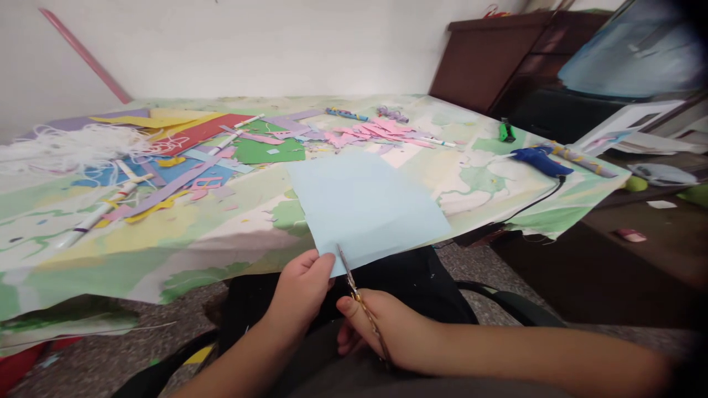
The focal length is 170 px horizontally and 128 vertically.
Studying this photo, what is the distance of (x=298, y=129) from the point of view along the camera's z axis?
457 mm

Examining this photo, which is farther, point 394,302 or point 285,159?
point 285,159

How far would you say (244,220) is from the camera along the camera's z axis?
228 millimetres

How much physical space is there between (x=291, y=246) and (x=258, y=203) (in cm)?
9.8

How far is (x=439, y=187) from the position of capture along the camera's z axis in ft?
0.96

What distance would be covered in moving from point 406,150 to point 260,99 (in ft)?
2.32

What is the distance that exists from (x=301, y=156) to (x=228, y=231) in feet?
0.74

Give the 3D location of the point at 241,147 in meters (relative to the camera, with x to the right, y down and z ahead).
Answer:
(-0.242, -0.147, 0.365)

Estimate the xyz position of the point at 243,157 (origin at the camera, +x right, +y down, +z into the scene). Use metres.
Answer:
(-0.220, -0.110, 0.338)

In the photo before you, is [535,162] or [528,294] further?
[528,294]

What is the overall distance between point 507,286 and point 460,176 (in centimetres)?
95.6

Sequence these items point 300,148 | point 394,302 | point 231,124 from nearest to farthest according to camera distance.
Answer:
point 394,302
point 300,148
point 231,124

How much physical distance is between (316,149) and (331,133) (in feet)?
0.32

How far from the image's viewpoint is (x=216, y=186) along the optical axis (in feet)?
0.91

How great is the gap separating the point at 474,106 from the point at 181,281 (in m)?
1.07

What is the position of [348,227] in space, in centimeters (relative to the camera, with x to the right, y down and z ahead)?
(-1.0, 4.8, 22.6)

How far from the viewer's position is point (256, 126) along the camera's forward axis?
0.45 meters

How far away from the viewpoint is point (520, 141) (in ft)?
1.50

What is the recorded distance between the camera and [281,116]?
53.6 centimetres

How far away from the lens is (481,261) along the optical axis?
92.4 centimetres

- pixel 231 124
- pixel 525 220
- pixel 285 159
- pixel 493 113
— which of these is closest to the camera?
pixel 285 159

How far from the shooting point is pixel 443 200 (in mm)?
274

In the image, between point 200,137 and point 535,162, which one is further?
point 200,137
